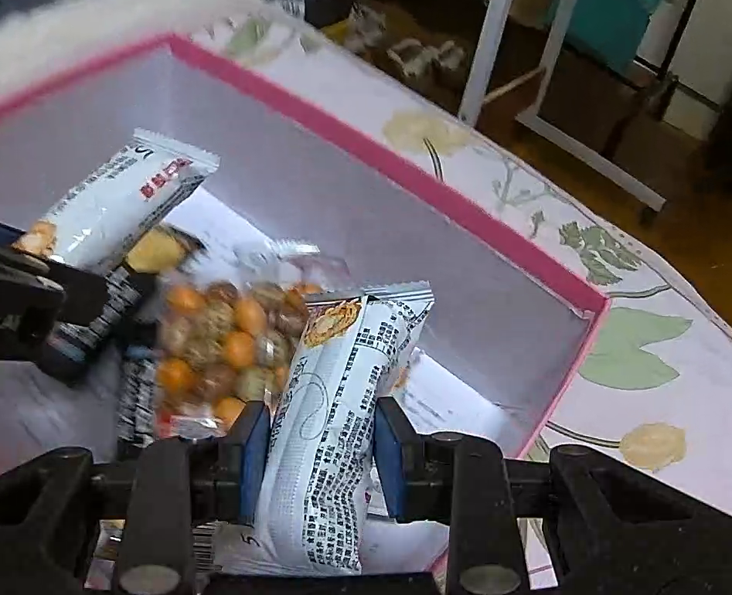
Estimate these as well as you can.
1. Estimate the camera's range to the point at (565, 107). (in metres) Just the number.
1.23
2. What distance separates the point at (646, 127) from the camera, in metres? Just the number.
1.38
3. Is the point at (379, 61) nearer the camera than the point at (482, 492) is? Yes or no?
No
